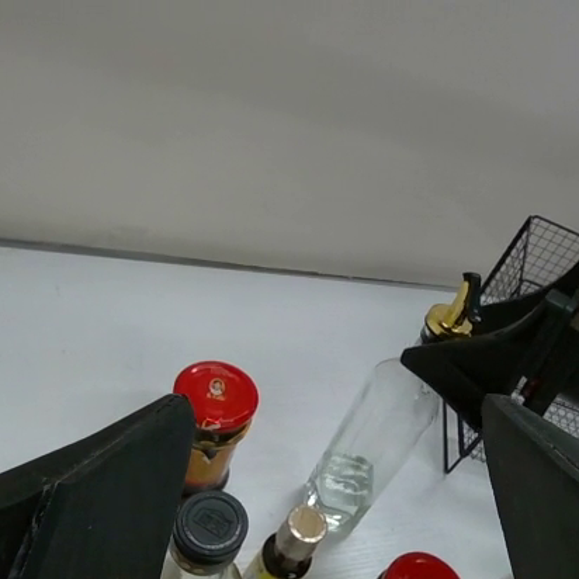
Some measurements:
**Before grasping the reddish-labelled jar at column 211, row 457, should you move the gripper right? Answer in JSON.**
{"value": false}

